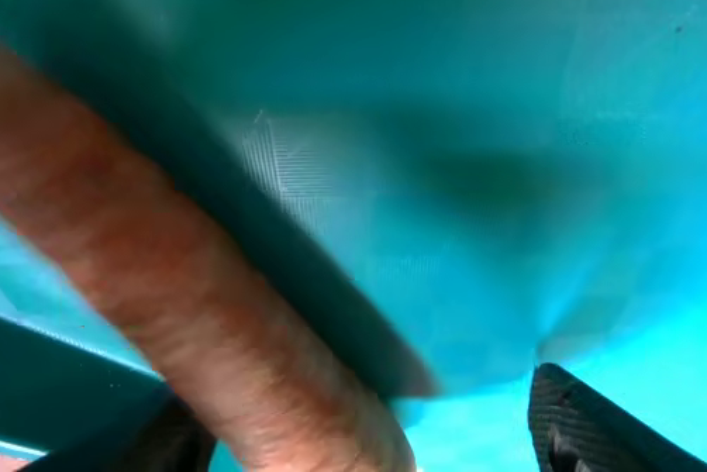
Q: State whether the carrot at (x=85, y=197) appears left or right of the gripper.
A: Confirmed: left.
